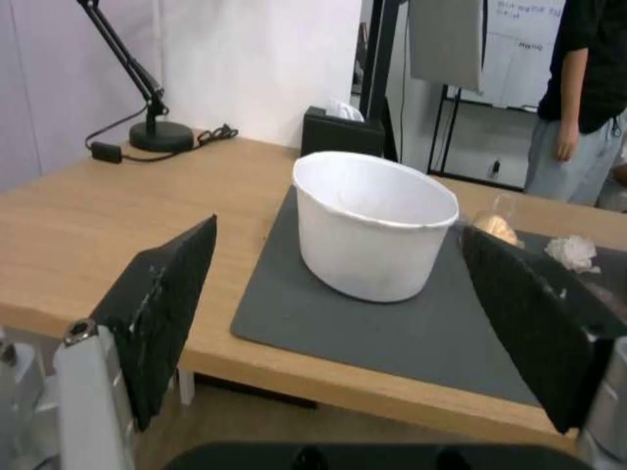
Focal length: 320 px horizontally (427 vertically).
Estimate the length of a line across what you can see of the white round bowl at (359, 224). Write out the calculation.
Actual size ≈ 17.8 cm
Edge pixels: (298, 204), (438, 251)
Size in the image = √((438 - 298)² + (251 - 204)²) = 148 px
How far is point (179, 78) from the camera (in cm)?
89.3
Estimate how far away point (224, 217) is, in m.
0.530
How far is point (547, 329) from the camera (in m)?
0.083
